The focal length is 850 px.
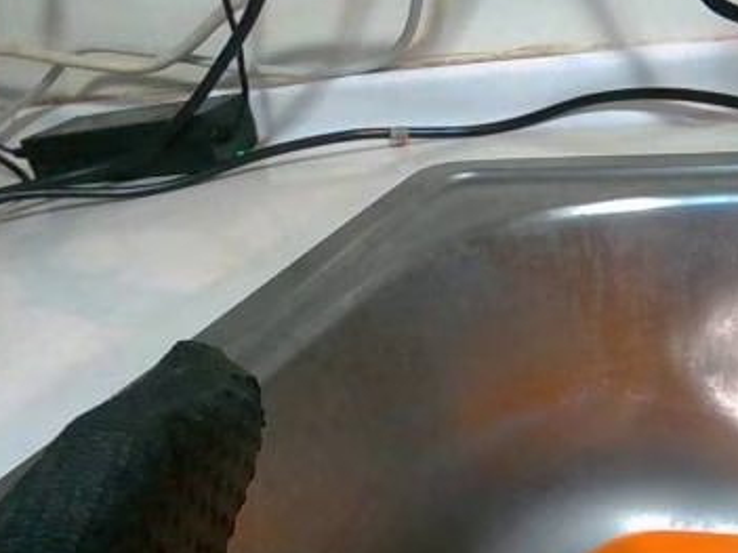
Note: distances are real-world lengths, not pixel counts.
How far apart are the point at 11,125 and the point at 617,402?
486mm

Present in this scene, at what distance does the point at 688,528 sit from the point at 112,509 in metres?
0.313

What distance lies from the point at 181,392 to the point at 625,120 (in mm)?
363

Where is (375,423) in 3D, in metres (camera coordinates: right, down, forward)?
(0.003, 0.051, 0.293)

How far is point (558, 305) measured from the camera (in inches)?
13.05

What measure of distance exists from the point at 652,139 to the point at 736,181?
0.236 ft

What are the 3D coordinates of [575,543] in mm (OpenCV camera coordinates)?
(85, 110, 335)

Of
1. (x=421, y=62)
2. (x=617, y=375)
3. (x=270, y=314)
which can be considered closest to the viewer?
(x=270, y=314)

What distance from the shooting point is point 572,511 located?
0.337 m

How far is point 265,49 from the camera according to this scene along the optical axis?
1.691 ft

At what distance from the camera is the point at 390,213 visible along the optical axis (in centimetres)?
35.8

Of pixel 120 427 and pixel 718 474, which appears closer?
pixel 120 427

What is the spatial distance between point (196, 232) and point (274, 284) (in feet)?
0.326

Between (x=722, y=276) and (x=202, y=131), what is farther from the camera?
(x=202, y=131)

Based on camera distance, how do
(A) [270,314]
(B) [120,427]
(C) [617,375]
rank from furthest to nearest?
1. (C) [617,375]
2. (A) [270,314]
3. (B) [120,427]

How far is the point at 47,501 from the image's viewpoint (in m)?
0.070

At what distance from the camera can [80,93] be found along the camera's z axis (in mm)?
593

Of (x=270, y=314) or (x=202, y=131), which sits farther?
(x=202, y=131)

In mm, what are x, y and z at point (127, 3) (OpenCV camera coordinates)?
(-146, -167, 549)

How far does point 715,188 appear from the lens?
1.028ft

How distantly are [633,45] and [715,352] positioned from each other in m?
0.172

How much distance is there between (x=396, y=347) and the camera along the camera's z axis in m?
0.303

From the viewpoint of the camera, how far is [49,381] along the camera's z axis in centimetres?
27.1
